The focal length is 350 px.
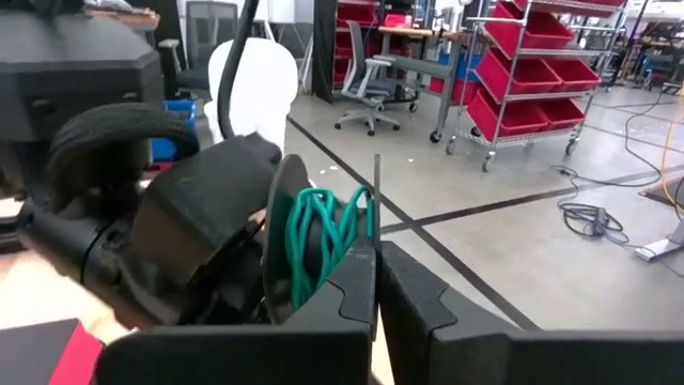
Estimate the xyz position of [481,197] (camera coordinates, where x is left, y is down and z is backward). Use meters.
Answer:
(-0.942, 0.018, -2.355)

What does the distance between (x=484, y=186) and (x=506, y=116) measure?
679 mm

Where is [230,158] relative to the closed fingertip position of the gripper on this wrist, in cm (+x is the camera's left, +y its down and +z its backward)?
(5.6, -3.3, -2.8)

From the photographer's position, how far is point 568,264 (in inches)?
68.63

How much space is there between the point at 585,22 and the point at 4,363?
12.183 feet

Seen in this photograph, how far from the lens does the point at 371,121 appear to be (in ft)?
11.42

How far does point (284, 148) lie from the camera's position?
3003 millimetres

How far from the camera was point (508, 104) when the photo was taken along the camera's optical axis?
9.098 ft

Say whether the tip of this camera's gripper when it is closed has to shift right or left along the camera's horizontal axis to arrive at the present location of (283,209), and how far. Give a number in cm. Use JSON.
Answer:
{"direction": "left", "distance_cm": 3.2}

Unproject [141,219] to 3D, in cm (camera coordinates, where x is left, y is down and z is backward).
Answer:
(7.6, 0.9, -12.9)

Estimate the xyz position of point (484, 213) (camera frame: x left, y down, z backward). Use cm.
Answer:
(-88.5, 11.7, -216.2)

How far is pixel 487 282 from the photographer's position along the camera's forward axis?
5.219ft

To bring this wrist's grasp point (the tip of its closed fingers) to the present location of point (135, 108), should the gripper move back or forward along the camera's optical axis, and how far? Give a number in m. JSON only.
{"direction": "forward", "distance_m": 0.029}

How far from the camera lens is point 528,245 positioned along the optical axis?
1878mm

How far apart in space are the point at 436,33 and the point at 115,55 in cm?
329.3

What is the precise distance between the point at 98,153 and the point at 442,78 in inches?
132.84

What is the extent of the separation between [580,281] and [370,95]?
8.189 ft

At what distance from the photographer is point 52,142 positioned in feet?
0.46

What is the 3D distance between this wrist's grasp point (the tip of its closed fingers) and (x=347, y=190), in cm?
226.4

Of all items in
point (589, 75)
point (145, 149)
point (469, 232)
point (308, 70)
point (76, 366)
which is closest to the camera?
point (145, 149)

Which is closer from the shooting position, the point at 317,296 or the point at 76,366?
the point at 317,296

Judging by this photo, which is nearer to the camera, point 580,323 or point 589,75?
point 580,323

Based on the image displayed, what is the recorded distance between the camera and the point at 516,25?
7.798 ft

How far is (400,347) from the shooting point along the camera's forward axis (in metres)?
0.08

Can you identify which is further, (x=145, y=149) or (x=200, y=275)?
(x=145, y=149)

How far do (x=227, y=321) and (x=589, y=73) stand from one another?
142.82 inches

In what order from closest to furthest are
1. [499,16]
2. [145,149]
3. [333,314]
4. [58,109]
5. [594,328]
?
[333,314], [58,109], [145,149], [594,328], [499,16]
